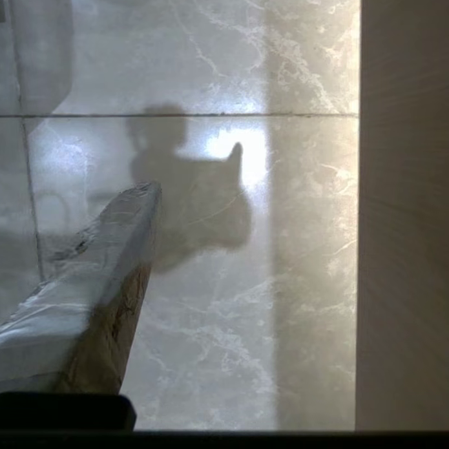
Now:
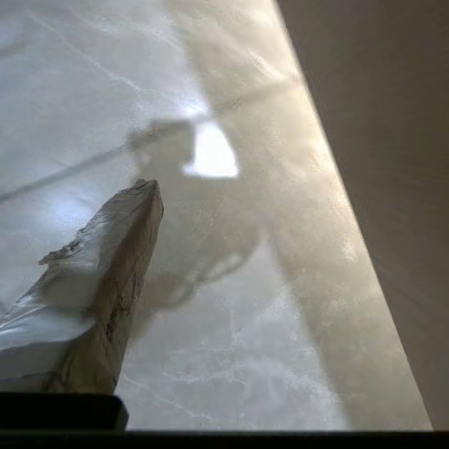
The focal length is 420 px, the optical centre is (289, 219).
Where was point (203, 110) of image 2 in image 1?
[260, 109]
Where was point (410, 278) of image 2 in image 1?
[384, 287]
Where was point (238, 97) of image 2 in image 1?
[291, 110]
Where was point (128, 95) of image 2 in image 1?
[207, 74]
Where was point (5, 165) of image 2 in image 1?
[87, 90]
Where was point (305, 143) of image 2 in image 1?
[331, 167]
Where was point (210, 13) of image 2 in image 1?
[296, 37]
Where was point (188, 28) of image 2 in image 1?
[275, 42]
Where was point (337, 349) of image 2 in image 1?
[292, 347]
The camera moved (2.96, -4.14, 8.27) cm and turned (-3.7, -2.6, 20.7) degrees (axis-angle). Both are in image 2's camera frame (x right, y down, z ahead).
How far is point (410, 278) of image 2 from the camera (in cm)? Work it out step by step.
In image 1: (384, 287)
Lens distortion: small
With the camera's turn undone = (384, 287) rotated by (3.7, 2.6, -20.7) degrees = (417, 219)
Disparity in y = 219 − 278 = -59 px
Pixels from centre = 219 − 219 = 0 px
Depth = (focal length × move down − pixels from centre × move ahead) ÷ disparity = (420 × (-4.14) − 0 × 8.27) ÷ (-59) = (-1738.8 − 0) ÷ (-59) = -1738.8 ÷ (-59) = 29.5 cm
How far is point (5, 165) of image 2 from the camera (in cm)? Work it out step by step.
In image 1: (87, 90)
Lens distortion: small
With the camera's turn undone = (87, 90) rotated by (3.7, 2.6, -20.7) degrees = (70, 140)
Disparity in x = 70 − 5 = 65 px
Pixels from centre = 70 − 289 = -219 px
Depth = (focal length × move right − pixels from centre × move ahead) ÷ disparity = (420 × 2.96 − (-219) × 8.27) ÷ 65 = (1243.2 − (-1811.13)) ÷ 65 = 3054.33 ÷ 65 = 47.0 cm
